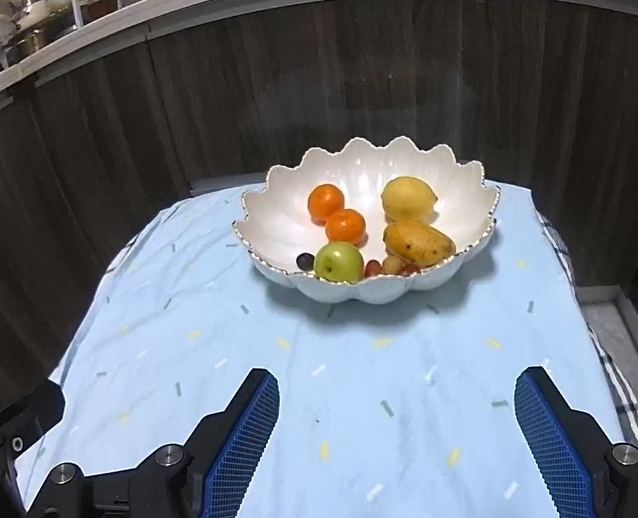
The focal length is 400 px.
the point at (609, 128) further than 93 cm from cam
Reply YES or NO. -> NO.
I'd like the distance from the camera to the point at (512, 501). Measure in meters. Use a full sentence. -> In camera coordinates, the point at (512, 501) has a depth of 0.211 m.
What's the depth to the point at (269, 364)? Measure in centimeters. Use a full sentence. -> In camera coordinates, the point at (269, 364) has a depth of 35.5 cm.
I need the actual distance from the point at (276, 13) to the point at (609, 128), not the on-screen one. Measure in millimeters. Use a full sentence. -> The point at (276, 13) and the point at (609, 128) are 626 mm apart.
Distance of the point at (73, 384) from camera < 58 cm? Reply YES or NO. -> YES.
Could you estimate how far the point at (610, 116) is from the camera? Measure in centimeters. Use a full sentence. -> The distance from the camera to the point at (610, 116) is 56.0 cm.
